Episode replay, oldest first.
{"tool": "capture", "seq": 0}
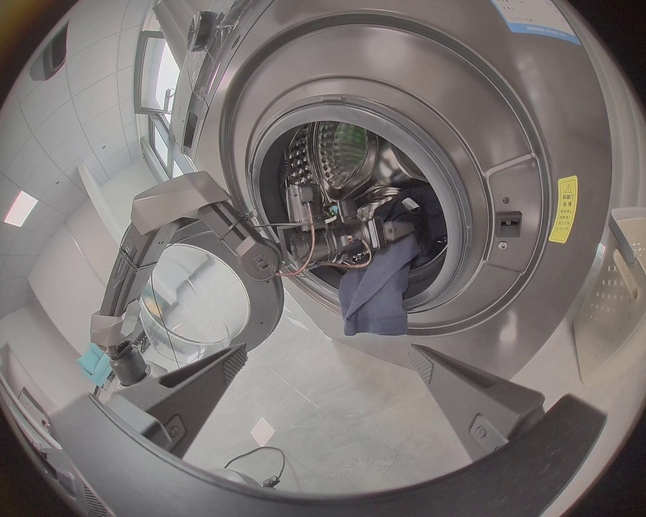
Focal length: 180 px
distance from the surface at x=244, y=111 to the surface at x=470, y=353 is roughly 488 millimetres
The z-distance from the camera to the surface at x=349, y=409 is 403 millimetres.
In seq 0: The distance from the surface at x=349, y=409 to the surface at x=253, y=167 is 623 millimetres.
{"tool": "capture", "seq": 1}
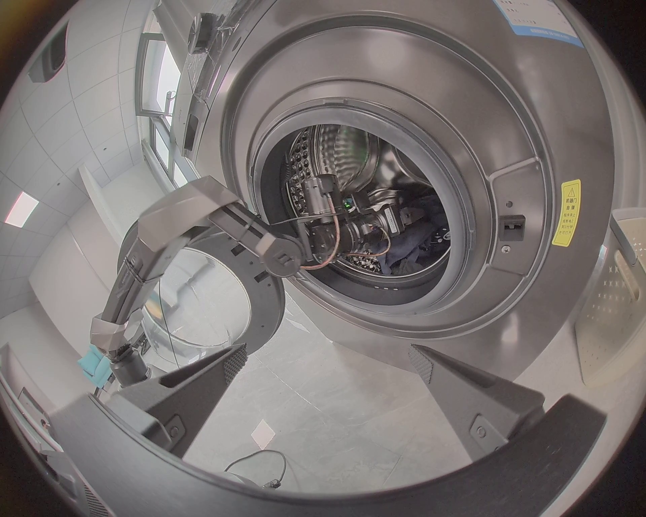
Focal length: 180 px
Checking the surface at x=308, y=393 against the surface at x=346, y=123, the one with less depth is the surface at x=346, y=123.
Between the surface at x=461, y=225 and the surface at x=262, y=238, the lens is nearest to the surface at x=461, y=225.
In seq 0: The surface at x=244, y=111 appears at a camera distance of 164 millimetres.
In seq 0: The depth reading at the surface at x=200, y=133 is 223 millimetres.
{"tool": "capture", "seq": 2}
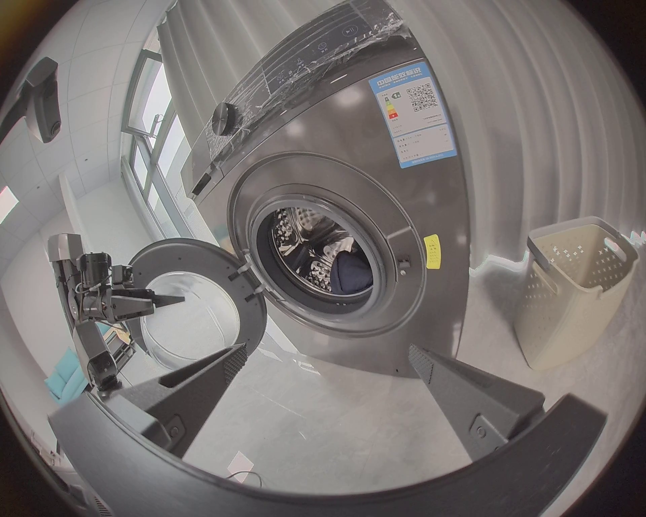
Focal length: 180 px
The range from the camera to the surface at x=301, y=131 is 202 millimetres.
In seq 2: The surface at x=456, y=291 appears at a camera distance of 232 millimetres.
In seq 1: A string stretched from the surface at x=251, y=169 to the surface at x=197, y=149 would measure 172 millimetres.
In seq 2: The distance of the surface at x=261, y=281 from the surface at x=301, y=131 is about 403 millimetres.
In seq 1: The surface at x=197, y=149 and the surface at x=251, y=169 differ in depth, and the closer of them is the surface at x=251, y=169.
